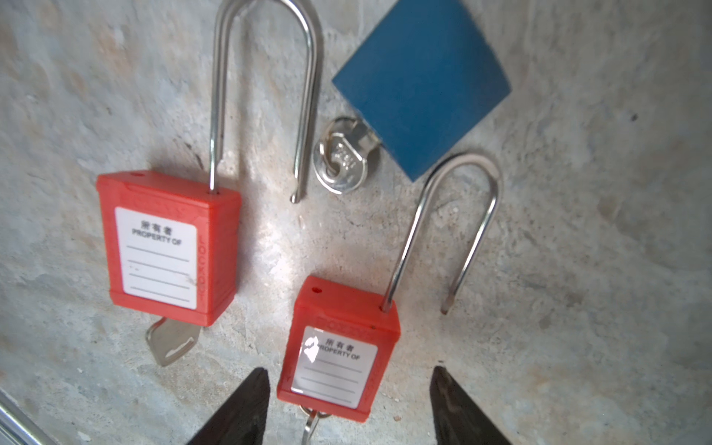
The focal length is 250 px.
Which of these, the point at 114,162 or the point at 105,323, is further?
the point at 105,323

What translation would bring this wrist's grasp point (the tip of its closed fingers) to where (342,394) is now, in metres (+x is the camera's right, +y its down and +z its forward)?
(0.001, 0.004, 0.001)

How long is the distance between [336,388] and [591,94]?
0.405 ft

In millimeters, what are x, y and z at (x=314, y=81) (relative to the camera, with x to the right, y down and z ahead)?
(-9, -48, 80)

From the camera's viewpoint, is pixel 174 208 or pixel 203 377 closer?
pixel 174 208

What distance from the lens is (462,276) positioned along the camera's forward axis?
98 mm

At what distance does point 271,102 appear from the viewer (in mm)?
85

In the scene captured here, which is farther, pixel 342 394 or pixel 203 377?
pixel 203 377

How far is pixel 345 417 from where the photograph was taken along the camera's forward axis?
0.10m

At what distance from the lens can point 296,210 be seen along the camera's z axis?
9.7 centimetres

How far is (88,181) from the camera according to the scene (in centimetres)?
10.0

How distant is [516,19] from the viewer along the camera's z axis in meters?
0.07

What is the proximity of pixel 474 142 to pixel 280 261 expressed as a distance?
0.272 feet

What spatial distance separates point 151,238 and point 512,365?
15.3 centimetres

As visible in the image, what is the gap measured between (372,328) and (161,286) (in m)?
0.08

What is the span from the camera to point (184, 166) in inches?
3.72

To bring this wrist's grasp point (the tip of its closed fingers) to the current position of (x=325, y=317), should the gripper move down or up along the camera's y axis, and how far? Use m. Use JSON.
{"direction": "up", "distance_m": 0.026}

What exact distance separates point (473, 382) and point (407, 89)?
0.12 m

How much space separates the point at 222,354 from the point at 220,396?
0.091 ft

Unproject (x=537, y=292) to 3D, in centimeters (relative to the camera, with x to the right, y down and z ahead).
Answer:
(7.8, 2.0, 9.9)

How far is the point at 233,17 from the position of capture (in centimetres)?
7.4

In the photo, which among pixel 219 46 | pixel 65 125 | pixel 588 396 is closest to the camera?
pixel 219 46

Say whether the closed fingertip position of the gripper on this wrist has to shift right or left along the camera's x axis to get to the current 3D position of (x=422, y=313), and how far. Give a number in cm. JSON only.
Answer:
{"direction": "right", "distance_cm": 3.5}

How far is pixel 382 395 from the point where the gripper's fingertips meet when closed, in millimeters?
42

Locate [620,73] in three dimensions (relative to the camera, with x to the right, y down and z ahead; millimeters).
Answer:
(82, -46, 74)

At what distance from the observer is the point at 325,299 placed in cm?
9.1

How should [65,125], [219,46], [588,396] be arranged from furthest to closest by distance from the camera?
[588,396] → [65,125] → [219,46]
